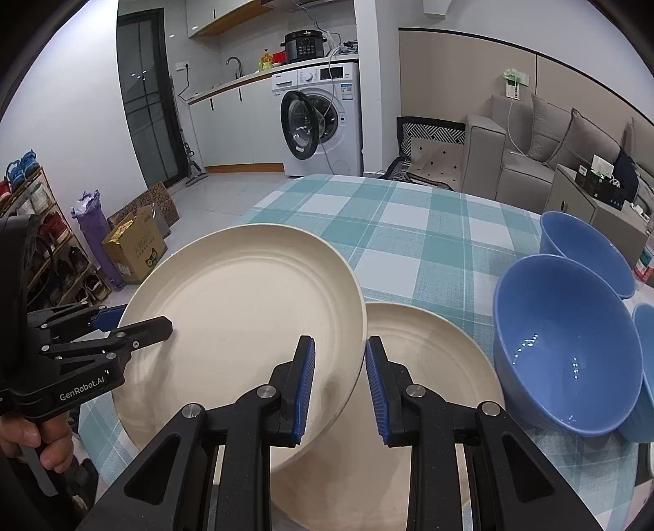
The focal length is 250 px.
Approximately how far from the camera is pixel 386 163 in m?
1.568

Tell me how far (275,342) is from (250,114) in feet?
6.920

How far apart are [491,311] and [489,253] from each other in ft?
0.375

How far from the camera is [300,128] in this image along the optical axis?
1418 mm

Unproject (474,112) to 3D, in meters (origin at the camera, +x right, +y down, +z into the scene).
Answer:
(1.004, -1.250, 1.324)

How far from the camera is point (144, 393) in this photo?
0.127 meters

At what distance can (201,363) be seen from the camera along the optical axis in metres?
0.146

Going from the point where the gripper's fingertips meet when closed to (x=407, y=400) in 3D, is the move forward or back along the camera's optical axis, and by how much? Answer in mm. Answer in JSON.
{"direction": "back", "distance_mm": 57}

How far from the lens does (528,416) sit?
0.109 m

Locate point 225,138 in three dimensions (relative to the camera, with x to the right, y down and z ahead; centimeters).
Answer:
(-105.1, -132.8, 187.0)

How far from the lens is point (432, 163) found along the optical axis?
69.59 inches

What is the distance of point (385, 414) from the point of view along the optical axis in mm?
69

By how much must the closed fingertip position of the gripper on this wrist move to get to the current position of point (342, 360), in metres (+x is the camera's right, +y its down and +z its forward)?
(0.001, 0.008, 0.007)

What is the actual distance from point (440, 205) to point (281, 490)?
47.3 centimetres

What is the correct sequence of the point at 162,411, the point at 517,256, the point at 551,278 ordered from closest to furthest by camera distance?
1. the point at 162,411
2. the point at 551,278
3. the point at 517,256

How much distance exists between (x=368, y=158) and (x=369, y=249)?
139.0 centimetres

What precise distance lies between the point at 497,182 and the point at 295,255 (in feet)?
4.114

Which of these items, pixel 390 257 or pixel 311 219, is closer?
pixel 390 257

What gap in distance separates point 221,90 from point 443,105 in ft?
5.995

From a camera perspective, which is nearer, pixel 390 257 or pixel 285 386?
pixel 285 386

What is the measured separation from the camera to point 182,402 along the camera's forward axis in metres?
0.127

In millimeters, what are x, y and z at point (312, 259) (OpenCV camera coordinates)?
(-20, -17, 187)

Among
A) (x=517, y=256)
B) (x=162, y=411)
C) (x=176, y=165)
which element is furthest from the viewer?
(x=176, y=165)

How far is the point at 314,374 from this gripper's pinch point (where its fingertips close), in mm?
25

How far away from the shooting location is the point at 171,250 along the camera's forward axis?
121.5 centimetres

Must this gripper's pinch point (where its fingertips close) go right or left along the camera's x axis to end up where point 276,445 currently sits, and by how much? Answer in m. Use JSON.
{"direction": "left", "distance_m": 0.020}
